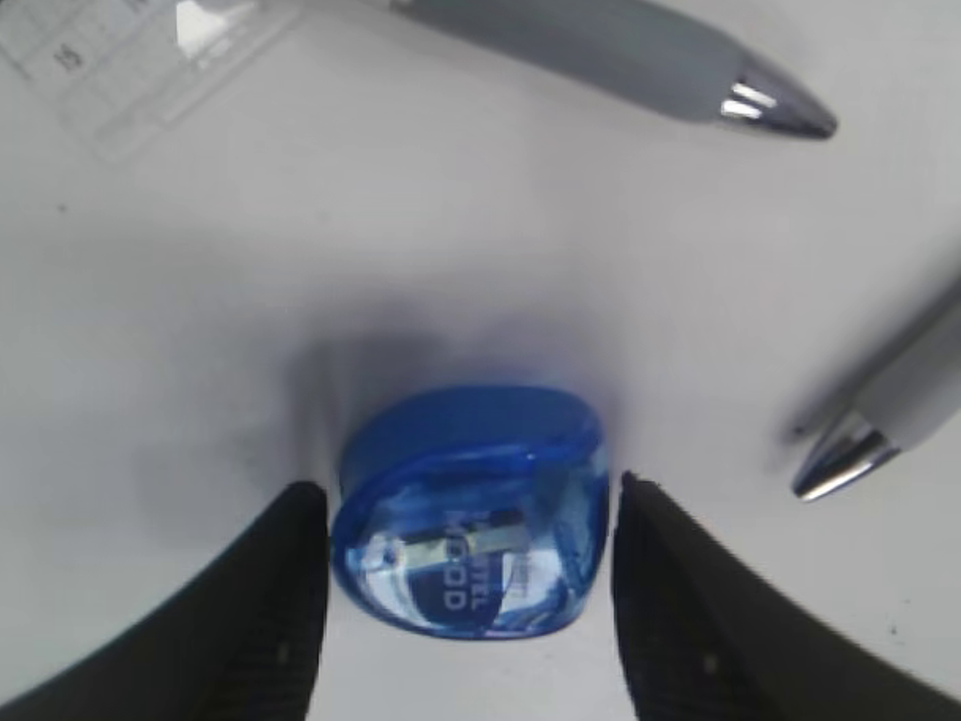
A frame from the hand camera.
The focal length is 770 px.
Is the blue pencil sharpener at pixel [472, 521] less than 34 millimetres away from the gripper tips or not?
Yes
